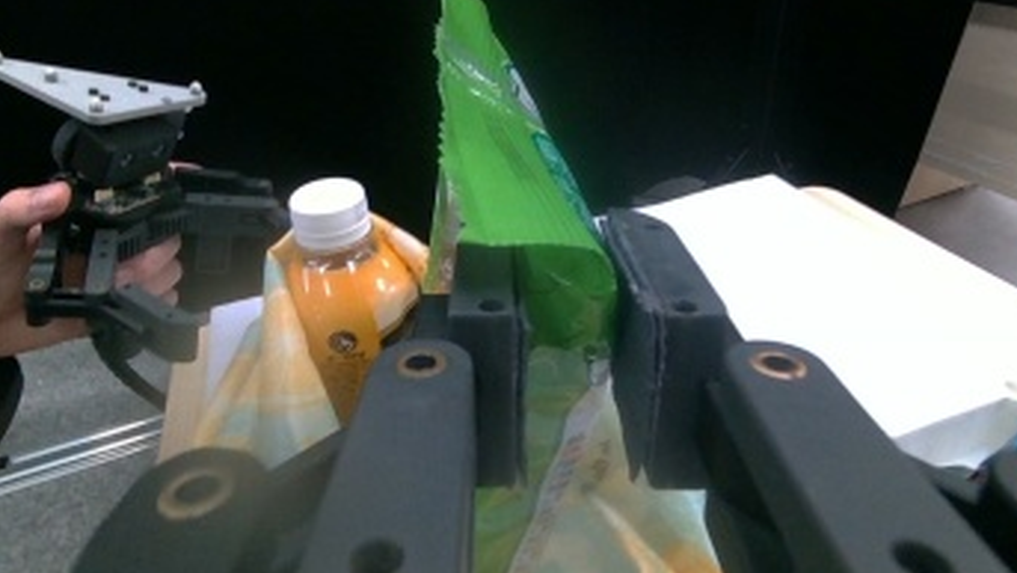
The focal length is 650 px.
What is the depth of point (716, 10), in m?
1.459
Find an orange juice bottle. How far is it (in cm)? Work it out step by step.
Location: (348, 277)
Opposite edges: (300, 311), (410, 275)
Apparent size = sqrt((410 - 300)^2 + (311 - 275)^2) = 116 px
Real size ≈ 4.6 cm
Distance from the camera = focal length * real size / apparent size = 650 * 4.6 / 116 = 25.8 cm
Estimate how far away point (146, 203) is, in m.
0.331
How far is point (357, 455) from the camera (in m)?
0.057
